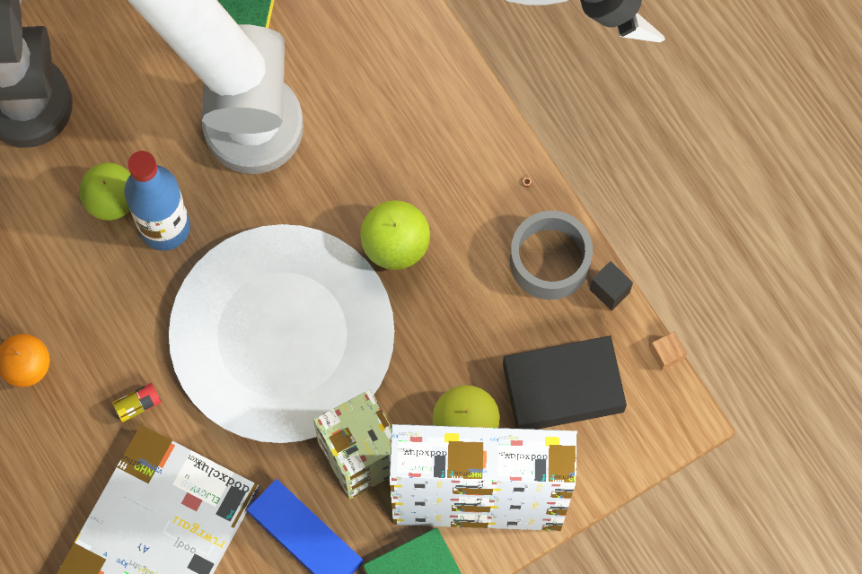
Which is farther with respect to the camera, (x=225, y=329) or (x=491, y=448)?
(x=225, y=329)

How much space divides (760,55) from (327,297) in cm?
124.0

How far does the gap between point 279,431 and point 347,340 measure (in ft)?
0.436

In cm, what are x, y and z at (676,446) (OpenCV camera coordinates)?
(27.9, 18.1, 275.4)

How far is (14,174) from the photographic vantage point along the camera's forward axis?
2.840m

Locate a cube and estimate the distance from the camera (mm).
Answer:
(668, 351), 2753 mm

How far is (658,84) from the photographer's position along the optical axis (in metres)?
3.779

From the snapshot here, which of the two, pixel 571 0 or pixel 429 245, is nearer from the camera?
pixel 429 245

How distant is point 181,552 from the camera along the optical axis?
2.702 metres

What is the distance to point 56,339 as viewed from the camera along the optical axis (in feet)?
9.144

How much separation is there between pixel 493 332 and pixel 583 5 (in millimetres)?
509

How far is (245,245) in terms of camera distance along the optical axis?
280.4 centimetres

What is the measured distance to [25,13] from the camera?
9.493 feet

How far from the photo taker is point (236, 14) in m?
2.860

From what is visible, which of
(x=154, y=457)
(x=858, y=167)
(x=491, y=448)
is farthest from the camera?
(x=858, y=167)

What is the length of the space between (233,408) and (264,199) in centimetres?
25.5

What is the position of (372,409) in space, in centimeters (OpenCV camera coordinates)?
(-6.4, 13.3, 263.4)

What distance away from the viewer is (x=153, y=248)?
2.816m
